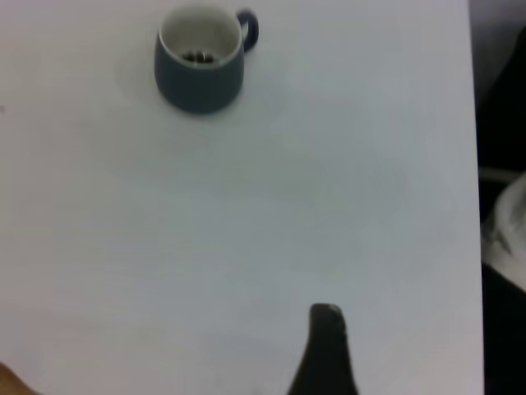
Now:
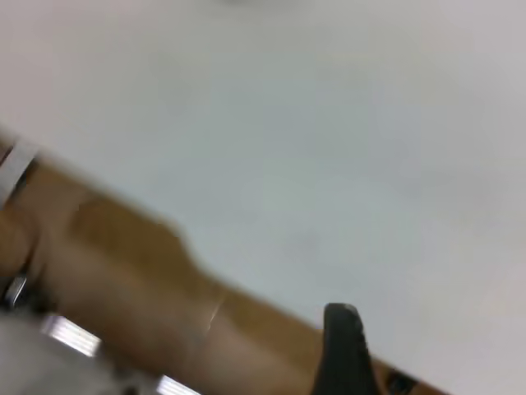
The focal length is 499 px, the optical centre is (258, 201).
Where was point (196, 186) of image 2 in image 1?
[16, 319]
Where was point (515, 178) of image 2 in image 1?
[335, 214]
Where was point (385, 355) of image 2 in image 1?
out of view
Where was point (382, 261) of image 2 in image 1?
[237, 334]
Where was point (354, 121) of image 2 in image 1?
[173, 201]
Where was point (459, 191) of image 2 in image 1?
[289, 241]
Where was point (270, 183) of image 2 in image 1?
[100, 289]
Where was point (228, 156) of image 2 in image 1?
[46, 275]
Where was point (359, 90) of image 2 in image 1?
[169, 169]
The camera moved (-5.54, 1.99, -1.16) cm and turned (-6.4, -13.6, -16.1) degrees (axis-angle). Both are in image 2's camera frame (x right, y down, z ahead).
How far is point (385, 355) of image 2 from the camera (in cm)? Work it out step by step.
Match in image 1: out of view, so can't triangulate
Depth ≈ 46.6 cm
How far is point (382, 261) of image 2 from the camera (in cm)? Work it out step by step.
Match in image 1: (237, 334)
Lens distortion: small
With the camera's turn undone = (237, 334) rotated by (6.4, 13.6, 16.1) degrees = (326, 283)
Disparity in x = 326 − 382 = -56 px
Pixels from centre = 326 − 258 = 68 px
Depth = (focal length × move right − pixels from centre × move ahead) ÷ disparity = (499 × (-5.54) − 68 × (-1.16)) ÷ (-56) = (-2764.46 − (-78.88)) ÷ (-56) = -2685.58 ÷ (-56) = 48.0 cm
